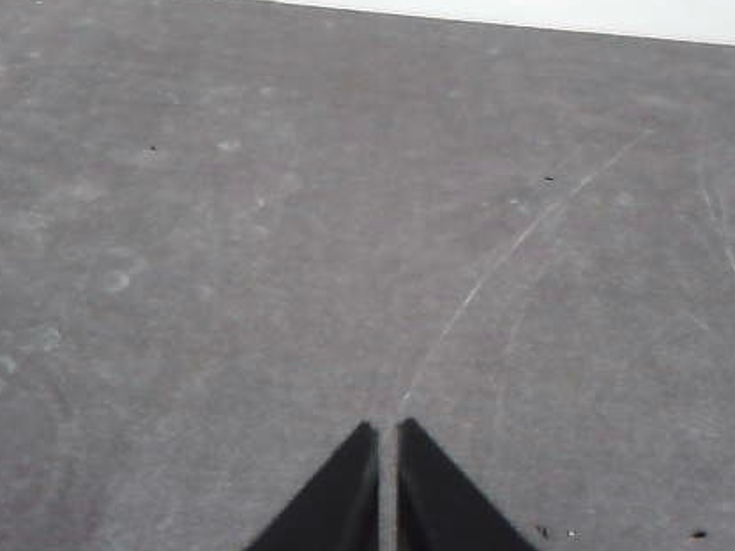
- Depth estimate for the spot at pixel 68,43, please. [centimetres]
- 54.2cm
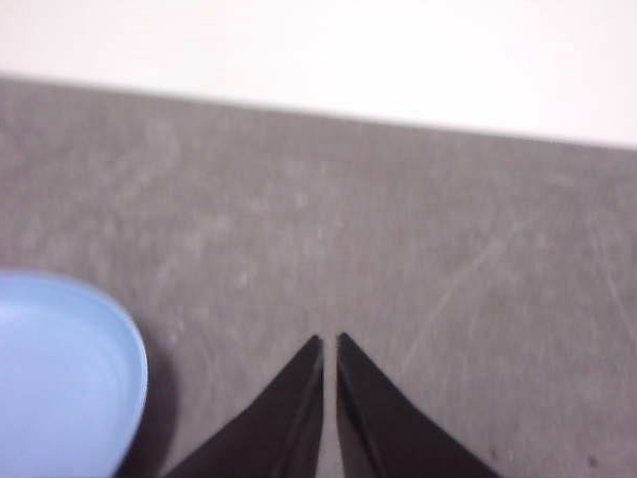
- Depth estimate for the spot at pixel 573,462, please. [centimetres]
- 24.9cm
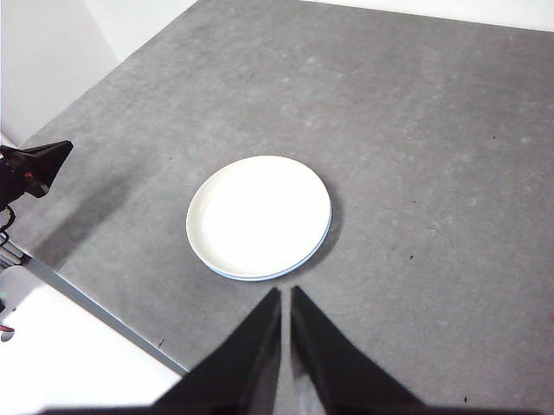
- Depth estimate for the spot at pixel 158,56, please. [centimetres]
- 86.9cm
